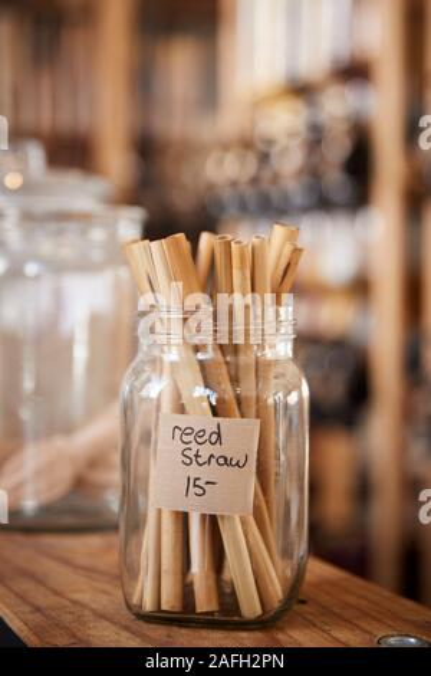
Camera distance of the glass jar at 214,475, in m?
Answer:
approx. 0.818 m
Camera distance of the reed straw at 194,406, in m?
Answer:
approx. 0.830 m
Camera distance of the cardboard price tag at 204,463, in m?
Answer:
approx. 0.823 m
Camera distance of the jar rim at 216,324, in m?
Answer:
approx. 0.837 m
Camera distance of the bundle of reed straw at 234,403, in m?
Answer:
approx. 0.829 m
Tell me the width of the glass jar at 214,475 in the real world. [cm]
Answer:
approx. 9.6 cm
